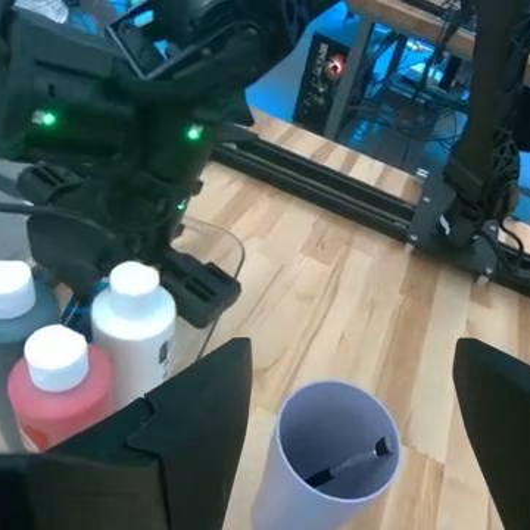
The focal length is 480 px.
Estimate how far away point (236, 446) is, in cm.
9.1
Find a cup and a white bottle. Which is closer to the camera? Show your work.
Cup: at (334, 420), depth ~ 32.0 cm
White bottle: at (134, 306), depth ~ 27.6 cm
Compare the depths: 27.6 < 32.0
Closer to the camera: white bottle
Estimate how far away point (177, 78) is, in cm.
26.3
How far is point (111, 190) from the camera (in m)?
0.304
